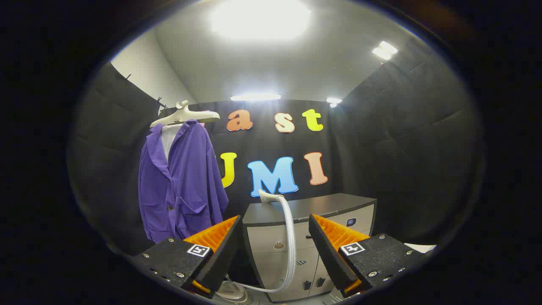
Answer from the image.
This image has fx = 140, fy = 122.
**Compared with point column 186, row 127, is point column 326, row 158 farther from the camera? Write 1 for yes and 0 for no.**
1

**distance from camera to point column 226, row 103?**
Roughly 117.3 cm from the viewpoint.

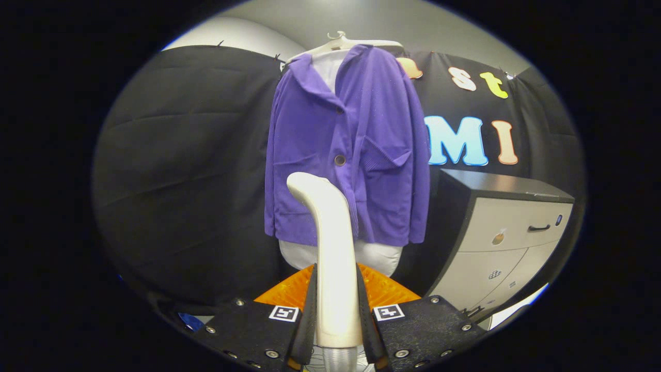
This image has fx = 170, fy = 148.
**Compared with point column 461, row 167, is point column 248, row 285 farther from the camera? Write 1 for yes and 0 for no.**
1

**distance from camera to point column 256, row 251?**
Roughly 95.0 cm from the viewpoint.

